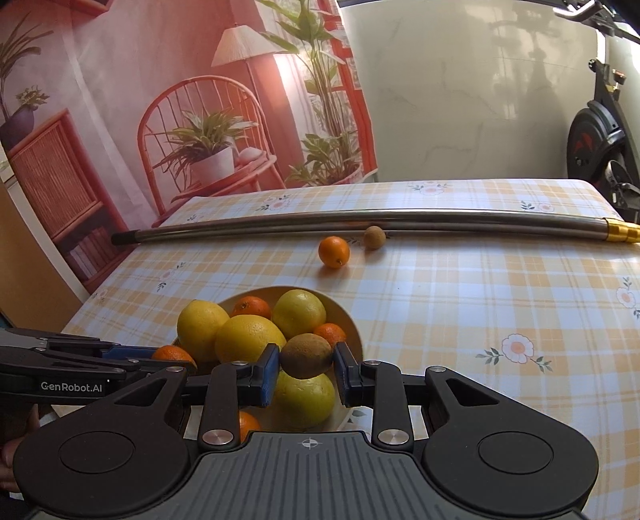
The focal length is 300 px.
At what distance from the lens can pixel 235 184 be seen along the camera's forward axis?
2.897 feet

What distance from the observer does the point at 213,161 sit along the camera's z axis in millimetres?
810

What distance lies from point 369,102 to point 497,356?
1.284 meters

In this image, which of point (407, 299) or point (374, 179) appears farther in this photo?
point (374, 179)

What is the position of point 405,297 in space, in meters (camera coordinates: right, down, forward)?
(0.097, 0.017, 0.284)

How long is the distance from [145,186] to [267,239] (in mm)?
516

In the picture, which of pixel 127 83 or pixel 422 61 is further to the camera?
pixel 422 61

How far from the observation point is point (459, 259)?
0.299m

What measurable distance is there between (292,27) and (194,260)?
0.899 meters

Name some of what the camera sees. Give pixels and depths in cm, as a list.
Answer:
- steel pole (360, 223): 37.5 cm
- kiwi (306, 355): 13.6 cm

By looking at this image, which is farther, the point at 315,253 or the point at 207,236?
the point at 207,236

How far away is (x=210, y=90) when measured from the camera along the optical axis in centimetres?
71.0

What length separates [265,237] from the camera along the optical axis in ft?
1.467

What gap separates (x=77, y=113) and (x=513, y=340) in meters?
0.944

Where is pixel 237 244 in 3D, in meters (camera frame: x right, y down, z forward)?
(-0.108, -0.055, 0.455)

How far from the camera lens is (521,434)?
49 millimetres

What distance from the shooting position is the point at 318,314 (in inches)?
9.87

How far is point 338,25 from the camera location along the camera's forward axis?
847 millimetres
